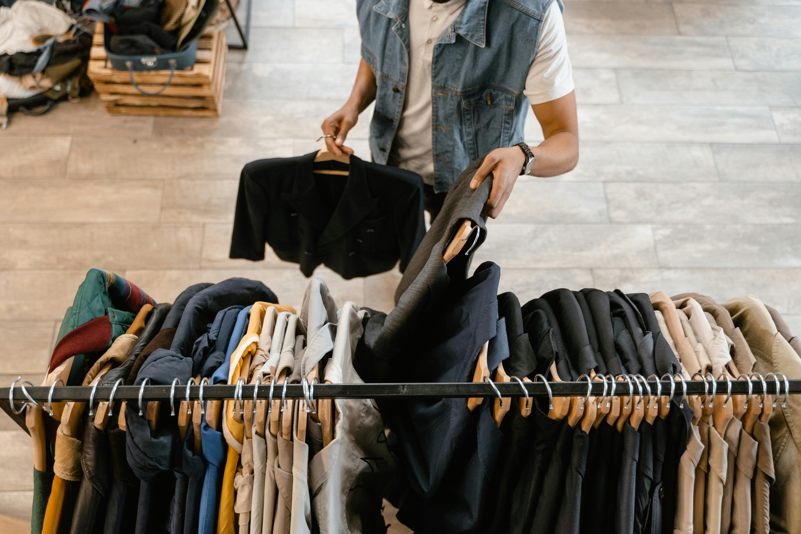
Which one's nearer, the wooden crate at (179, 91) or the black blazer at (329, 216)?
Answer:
The black blazer
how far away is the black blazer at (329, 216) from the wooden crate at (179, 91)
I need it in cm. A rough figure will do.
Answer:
111 cm
